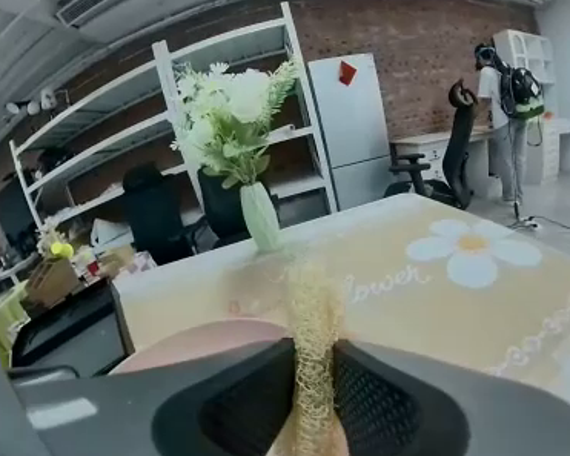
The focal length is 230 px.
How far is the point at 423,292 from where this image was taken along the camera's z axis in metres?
0.22

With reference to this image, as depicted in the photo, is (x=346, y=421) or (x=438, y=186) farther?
(x=438, y=186)

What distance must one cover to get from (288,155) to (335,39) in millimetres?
1299

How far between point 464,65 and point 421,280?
125.37 inches

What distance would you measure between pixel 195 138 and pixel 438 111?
2.82 m

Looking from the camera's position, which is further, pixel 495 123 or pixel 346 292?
pixel 495 123

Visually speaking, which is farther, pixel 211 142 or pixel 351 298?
pixel 211 142

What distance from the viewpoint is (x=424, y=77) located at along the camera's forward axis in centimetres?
197.0

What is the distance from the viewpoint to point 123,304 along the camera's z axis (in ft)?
1.26

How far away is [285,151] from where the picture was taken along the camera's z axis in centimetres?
221.4

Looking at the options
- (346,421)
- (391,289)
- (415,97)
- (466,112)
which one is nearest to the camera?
(346,421)

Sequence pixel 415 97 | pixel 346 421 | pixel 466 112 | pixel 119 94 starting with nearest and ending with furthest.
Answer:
pixel 346 421 → pixel 466 112 → pixel 119 94 → pixel 415 97

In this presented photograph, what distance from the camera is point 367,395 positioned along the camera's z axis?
2.82 inches

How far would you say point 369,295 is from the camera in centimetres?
24.7

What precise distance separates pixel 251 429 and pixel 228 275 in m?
0.33

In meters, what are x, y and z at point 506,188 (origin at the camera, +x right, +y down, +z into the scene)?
(2.120, -0.390, 1.638)

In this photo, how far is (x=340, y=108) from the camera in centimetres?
159.8

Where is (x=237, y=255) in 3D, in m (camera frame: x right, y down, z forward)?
(-0.093, 0.054, 0.450)

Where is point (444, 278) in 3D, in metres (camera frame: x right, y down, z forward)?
(0.181, 0.060, 0.225)

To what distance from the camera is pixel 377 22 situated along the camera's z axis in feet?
5.90

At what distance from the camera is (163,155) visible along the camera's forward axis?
220.4 cm

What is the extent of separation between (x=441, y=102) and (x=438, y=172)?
1.03 m

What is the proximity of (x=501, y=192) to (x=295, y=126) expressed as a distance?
2272mm
